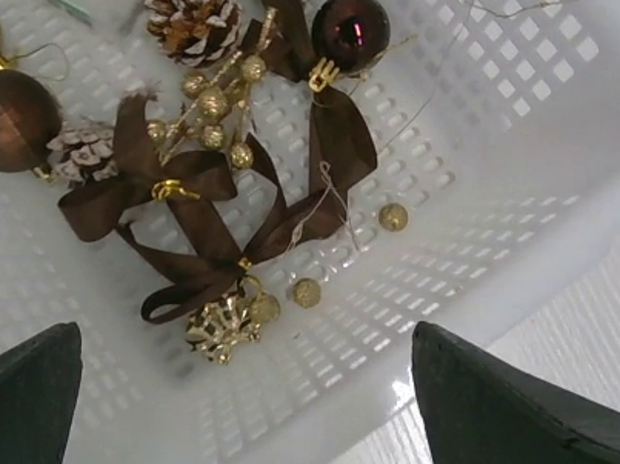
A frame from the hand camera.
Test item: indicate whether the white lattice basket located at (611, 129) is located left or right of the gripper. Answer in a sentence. The side of the gripper that the white lattice basket located at (611, 129) is on is the right.
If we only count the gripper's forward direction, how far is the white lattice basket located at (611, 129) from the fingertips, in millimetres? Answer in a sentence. Projected onto the approach axis, the distance from the fingertips to the white lattice basket located at (611, 129) comes to 88 mm.
